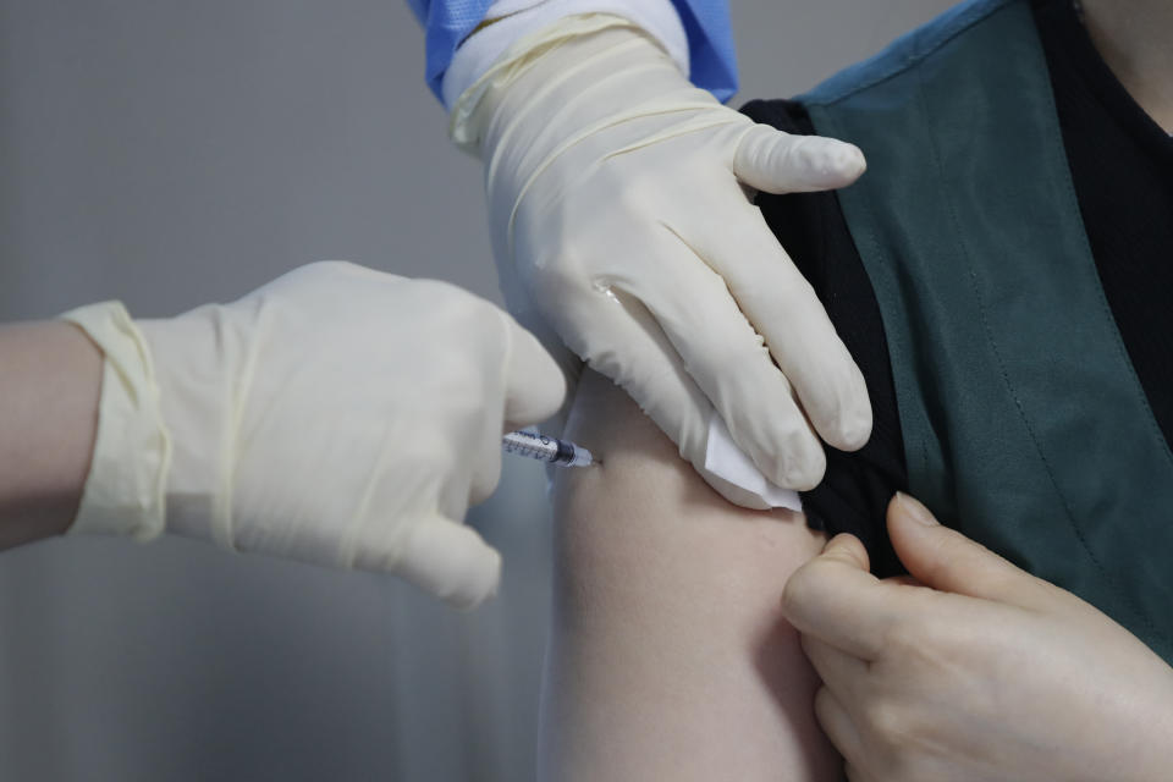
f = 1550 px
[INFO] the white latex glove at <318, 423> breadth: 8.7 centimetres.
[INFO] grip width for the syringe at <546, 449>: 0.8 centimetres.
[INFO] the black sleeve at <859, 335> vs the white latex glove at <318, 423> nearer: The white latex glove.
